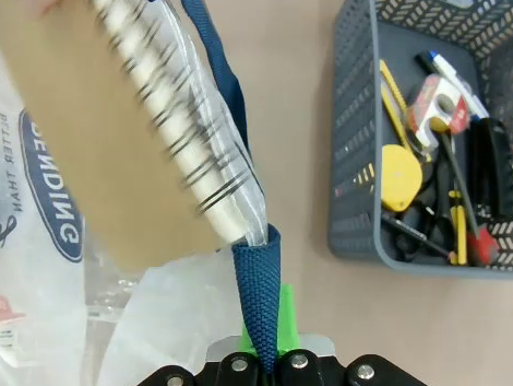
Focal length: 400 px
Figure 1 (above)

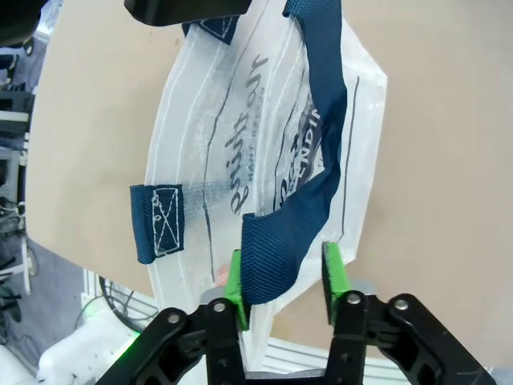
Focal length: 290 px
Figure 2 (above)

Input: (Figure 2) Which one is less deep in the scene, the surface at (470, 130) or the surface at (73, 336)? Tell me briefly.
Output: Should be the surface at (470, 130).
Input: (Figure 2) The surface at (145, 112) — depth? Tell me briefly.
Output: 40.9 cm from the camera.
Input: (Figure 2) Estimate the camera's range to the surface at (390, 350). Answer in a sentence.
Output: That's 9.3 cm.
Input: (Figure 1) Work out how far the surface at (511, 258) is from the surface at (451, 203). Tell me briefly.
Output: Approximately 8.7 cm.
